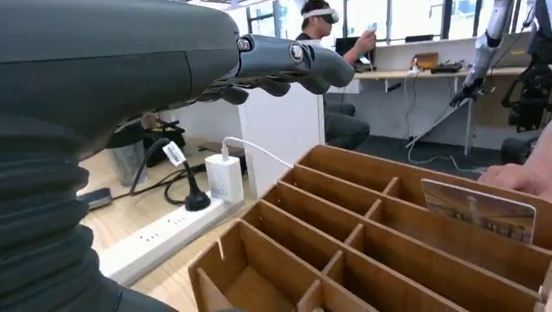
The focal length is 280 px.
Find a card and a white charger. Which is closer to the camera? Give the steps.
Card: at (478, 209), depth ≈ 15.8 cm
White charger: at (223, 177), depth ≈ 40.8 cm
Comparison: 15.8 < 40.8
Closer: card
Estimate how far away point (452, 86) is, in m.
2.229
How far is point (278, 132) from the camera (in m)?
0.483
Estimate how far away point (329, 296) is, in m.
0.182
